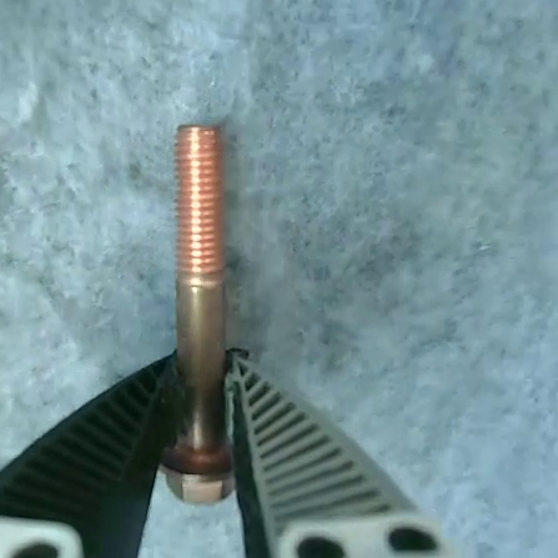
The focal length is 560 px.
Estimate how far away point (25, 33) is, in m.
0.095
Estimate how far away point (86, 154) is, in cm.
10.6
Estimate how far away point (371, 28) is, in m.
0.111
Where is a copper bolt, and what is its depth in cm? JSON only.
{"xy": [197, 458], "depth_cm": 12.1}
